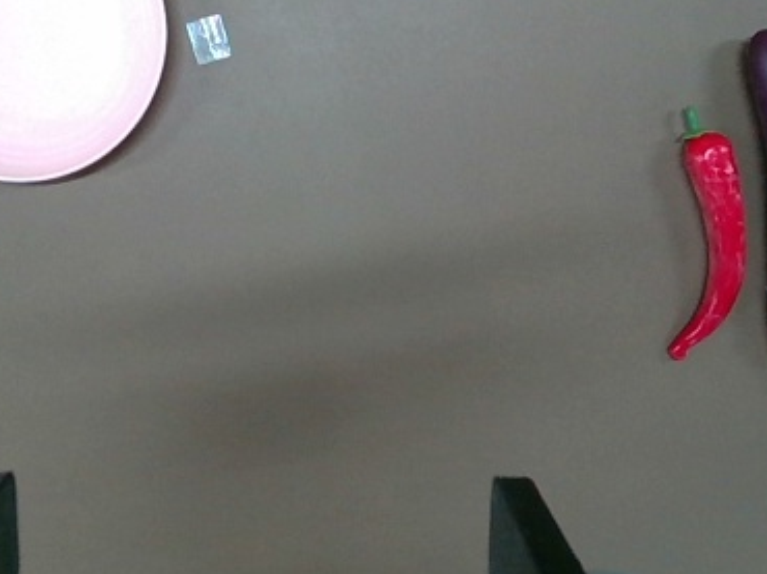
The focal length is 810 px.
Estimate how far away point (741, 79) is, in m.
0.55
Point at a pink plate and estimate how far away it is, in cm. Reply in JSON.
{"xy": [17, 15], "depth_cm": 54.1}
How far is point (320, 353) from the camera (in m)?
0.57
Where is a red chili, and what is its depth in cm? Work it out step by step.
Pixel: (707, 150)
Edge pixels: (705, 336), (718, 133)
Apparent size = sqrt((718 - 705)^2 + (336 - 133)^2) = 203 px
Real size: about 14.2 cm
Depth = focal length * real size / apparent size = 810 * 14.2 / 203 = 56.7 cm
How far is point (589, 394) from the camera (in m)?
0.57
